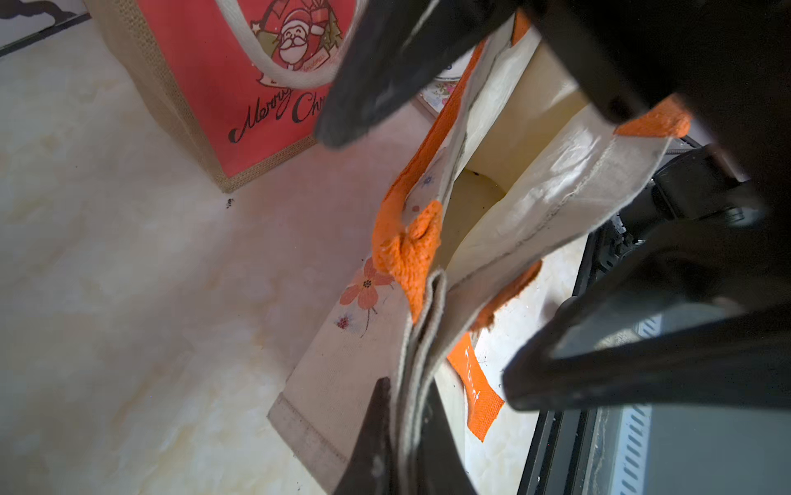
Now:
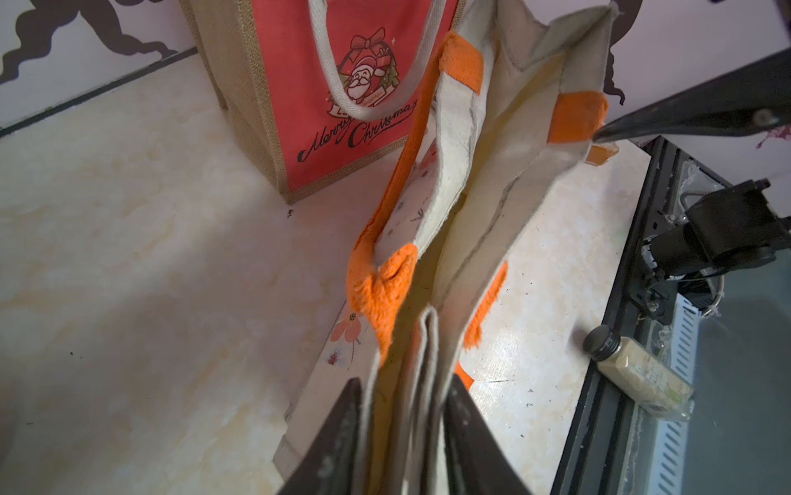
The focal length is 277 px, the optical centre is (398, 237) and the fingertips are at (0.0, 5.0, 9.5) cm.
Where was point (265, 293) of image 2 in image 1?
[205, 296]
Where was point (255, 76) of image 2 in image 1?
[134, 33]
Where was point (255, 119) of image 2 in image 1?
[160, 92]
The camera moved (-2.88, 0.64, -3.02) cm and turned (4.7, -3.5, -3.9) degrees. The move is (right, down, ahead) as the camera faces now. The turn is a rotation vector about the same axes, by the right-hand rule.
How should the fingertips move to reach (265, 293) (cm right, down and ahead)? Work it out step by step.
Same point in image 1: (205, 296)
Lens distortion: small
Corrected for the turn = (205, 296) rotated by (-4.7, 3.5, 3.9) degrees = (222, 305)
Shift in x = 222 - 265 = -43 px
Pixels from centre = 222 - 398 = -176 px
Depth = (focal length * move right - pixels from centre * move ahead) / shift = (277 * (-2.88) - (-176) * (-3.02)) / (-43) = (-797.76 - 531.52) / (-43) = -1329.28 / (-43) = 30.9 cm
Right of the camera: about -14.8 cm
Down from the camera: about 5.8 cm
From the fingertips = (right, down, depth) - fingertips = (-14.8, 5.8, 30.9) - (0.0, 5.0, 9.5) = (-14.8, 0.8, 21.4) cm
Would the fingertips close on that exact spot? no
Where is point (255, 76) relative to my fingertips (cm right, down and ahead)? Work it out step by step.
Same point in image 1: (134, 33)
Lens distortion: small
Corrected for the turn = (134, 33) rotated by (-4.7, 3.5, 3.9) degrees = (189, 60)
Shift in x = 189 - 255 = -66 px
Pixels from centre = 189 - 398 = -209 px
Depth = (focal length * move right - pixels from centre * move ahead) / shift = (277 * (-2.88) - (-209) * (-3.02)) / (-66) = (-797.76 - 631.18) / (-66) = -1428.94 / (-66) = 21.7 cm
Right of the camera: about -11.2 cm
Down from the camera: about -11.8 cm
From the fingertips = (right, down, depth) - fingertips = (-11.2, -11.8, 21.7) - (0.0, 5.0, 9.5) = (-11.2, -16.8, 12.2) cm
Would the fingertips close on that exact spot? no
